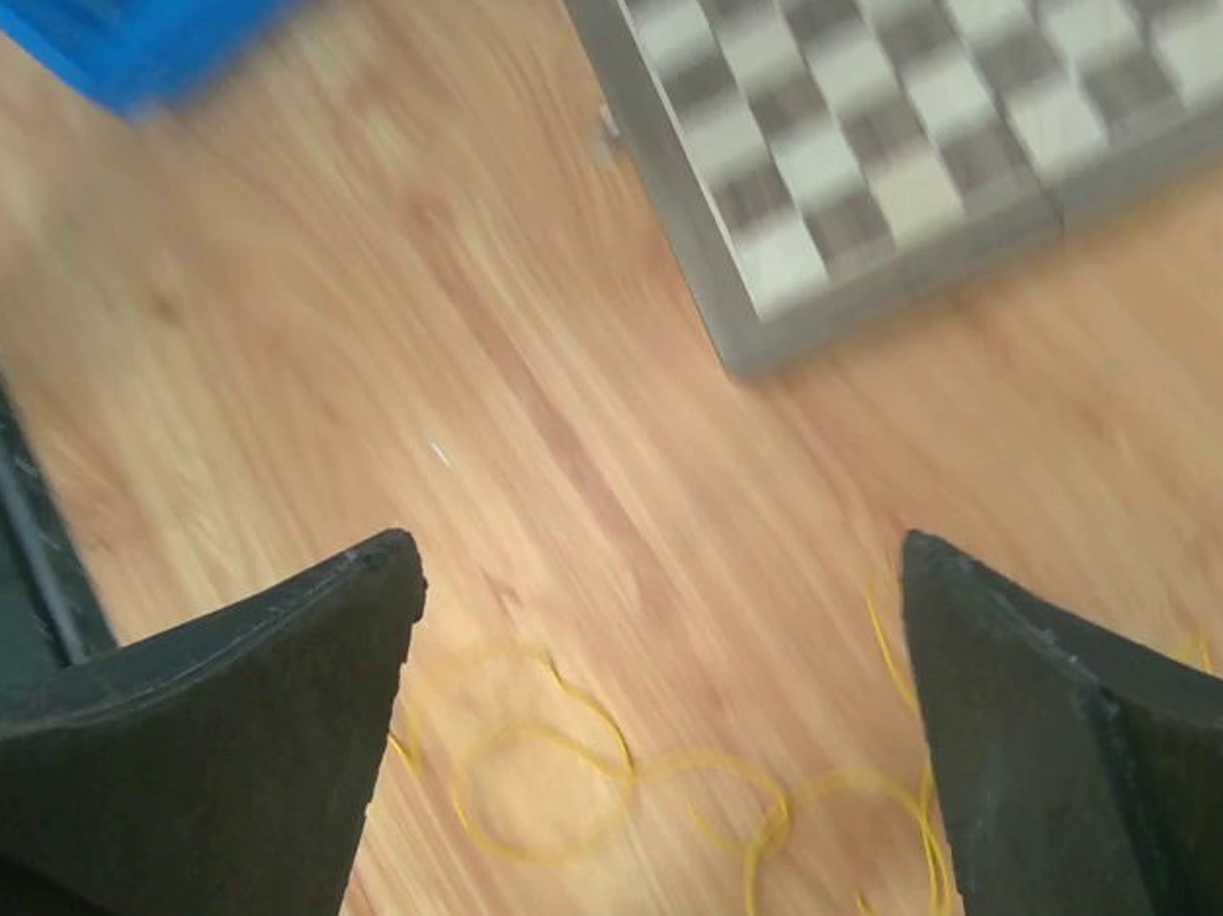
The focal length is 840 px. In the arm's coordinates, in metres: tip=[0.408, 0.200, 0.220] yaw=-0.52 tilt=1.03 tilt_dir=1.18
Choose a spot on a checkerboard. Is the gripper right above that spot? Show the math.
Checkerboard: pixel (885, 112)
Spot straight below the gripper: (781, 563)
Offset right in the image ~ 0.051 m
Offset up in the image ~ 0.183 m
Image right, in the arm's axes = (cos(yaw), sin(yaw)) = (cos(-0.52), sin(-0.52)) = (0.868, -0.497)
Image up, in the arm's axes = (-sin(yaw), cos(yaw)) = (0.497, 0.868)
Move = offset right * image right + offset up * image up = 0.051 * (0.868, -0.497) + 0.183 * (0.497, 0.868) = (0.135, 0.133) m
Goal = tip + move = (0.408, 0.200) + (0.135, 0.133) = (0.543, 0.333) m
Length of the move = sqrt(0.135**2 + 0.133**2) = 0.190 m
Lined up (within 0.02 m)? 0.190 >= 0.02, so no
